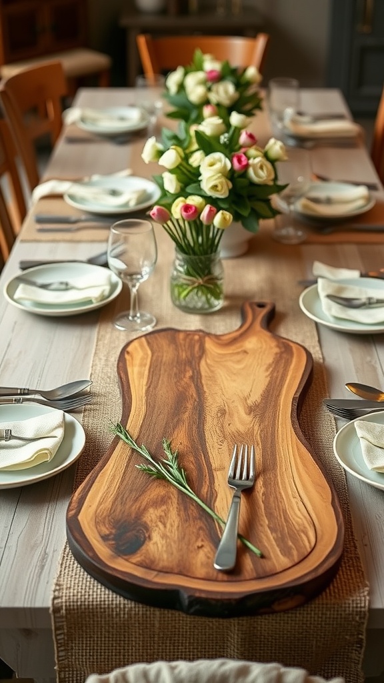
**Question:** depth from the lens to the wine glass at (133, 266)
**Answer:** 207.8 centimetres.

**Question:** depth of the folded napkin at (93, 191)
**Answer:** 261.3 centimetres.

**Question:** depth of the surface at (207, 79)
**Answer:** 286.3 centimetres.

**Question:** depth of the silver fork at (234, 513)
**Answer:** 166.8 centimetres.

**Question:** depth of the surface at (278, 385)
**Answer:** 194.4 centimetres.

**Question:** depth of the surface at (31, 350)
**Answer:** 206.9 centimetres.

